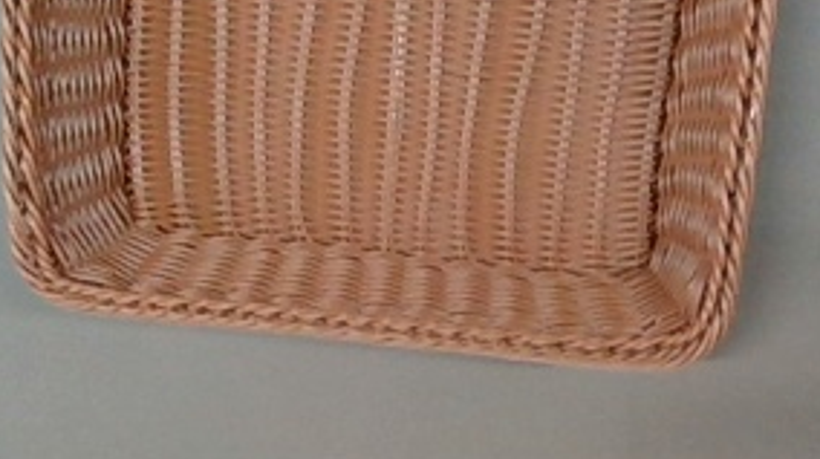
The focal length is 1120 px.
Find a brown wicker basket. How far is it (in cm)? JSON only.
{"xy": [388, 62], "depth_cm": 56.0}
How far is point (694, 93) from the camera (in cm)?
54.3
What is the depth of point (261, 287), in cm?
55.4
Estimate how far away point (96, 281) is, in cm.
53.8
